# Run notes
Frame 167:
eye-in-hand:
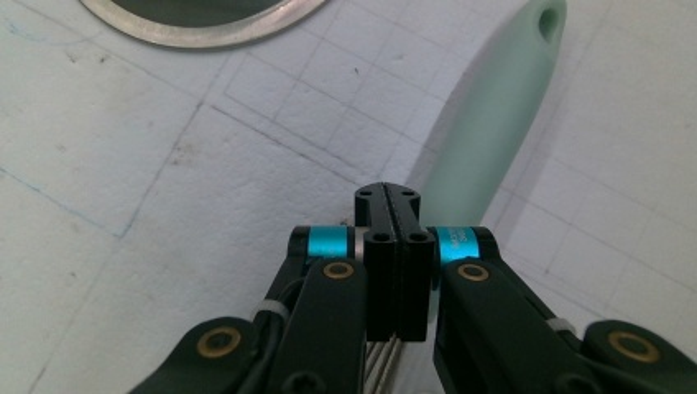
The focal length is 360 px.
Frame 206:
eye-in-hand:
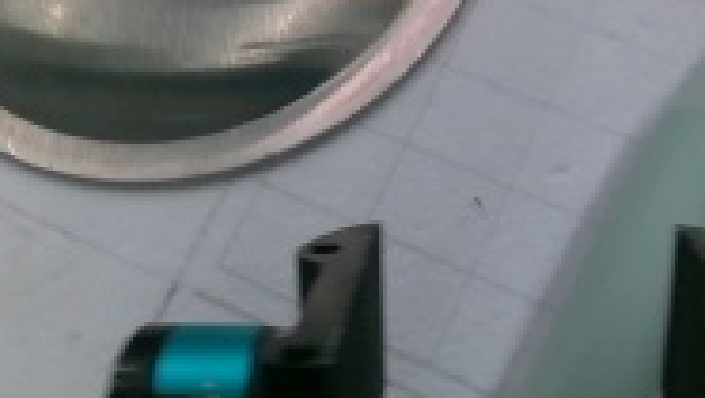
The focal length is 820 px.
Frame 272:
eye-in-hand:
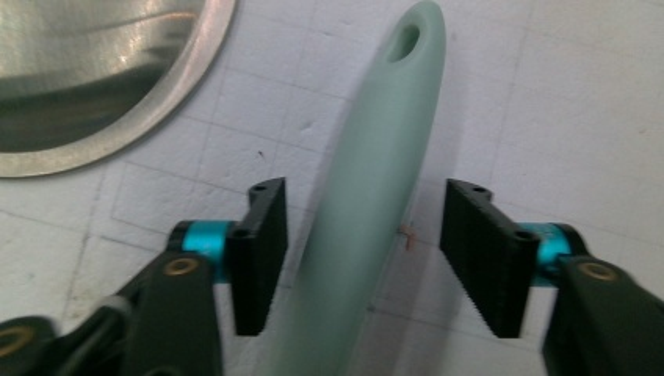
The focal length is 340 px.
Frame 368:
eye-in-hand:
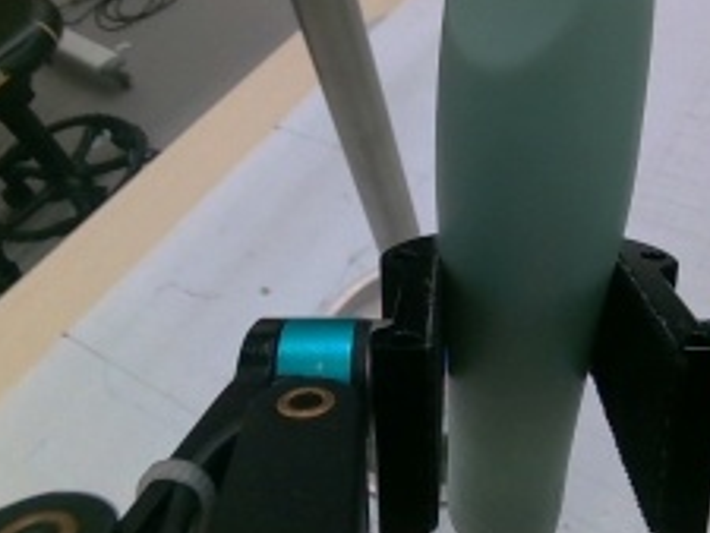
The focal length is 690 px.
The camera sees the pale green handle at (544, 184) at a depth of 8.1 cm.
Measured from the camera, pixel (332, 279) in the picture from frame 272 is 9.4 cm away.
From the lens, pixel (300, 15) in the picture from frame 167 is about 14.2 cm away.
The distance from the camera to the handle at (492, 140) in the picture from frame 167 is 12.7 cm.
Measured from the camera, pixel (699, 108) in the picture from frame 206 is 15.3 cm away.
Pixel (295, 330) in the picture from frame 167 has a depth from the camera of 5.4 cm.
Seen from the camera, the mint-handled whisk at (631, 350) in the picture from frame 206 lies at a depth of 13.8 cm.
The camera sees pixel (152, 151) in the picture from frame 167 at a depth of 14.1 cm.
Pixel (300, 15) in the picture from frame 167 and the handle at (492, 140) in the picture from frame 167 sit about 9.0 cm from each other.
